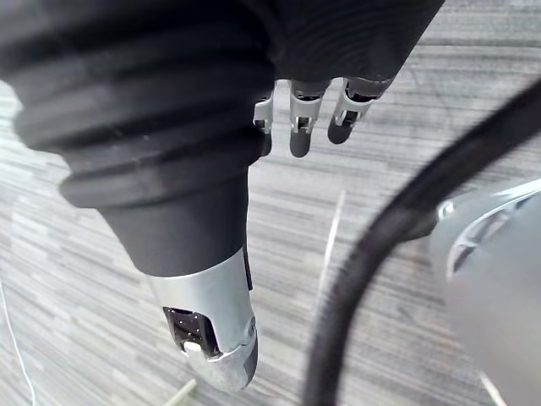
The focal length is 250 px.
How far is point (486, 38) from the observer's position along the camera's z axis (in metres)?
0.49

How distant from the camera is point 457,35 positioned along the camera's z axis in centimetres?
50.9

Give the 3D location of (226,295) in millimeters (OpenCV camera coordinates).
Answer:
(-10, 22, 67)

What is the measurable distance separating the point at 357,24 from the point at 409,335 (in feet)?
2.17

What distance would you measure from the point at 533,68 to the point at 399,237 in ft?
1.30

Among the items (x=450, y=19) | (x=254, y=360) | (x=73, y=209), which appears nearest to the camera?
(x=254, y=360)

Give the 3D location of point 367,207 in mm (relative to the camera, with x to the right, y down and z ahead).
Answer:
(242, -11, 593)

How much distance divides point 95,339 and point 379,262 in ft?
3.71

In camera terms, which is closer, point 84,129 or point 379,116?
point 84,129

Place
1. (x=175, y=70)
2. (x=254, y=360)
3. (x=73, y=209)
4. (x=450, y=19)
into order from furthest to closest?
(x=73, y=209) → (x=450, y=19) → (x=254, y=360) → (x=175, y=70)

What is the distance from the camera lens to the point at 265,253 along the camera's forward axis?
2.322 feet

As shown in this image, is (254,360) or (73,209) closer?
(254,360)

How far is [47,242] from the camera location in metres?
1.19

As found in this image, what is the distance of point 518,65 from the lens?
0.47 m

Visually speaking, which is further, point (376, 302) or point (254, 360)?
point (376, 302)

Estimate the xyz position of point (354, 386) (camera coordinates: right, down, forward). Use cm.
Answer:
(22.0, 41.8, 61.4)

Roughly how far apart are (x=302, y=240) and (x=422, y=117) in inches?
14.92

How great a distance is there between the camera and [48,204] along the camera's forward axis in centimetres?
118.4

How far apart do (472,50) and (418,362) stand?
2.141 feet

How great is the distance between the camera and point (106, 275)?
39.88 inches

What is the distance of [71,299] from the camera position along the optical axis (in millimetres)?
1119

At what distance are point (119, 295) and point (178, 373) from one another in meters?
0.37

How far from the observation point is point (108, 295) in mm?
1009
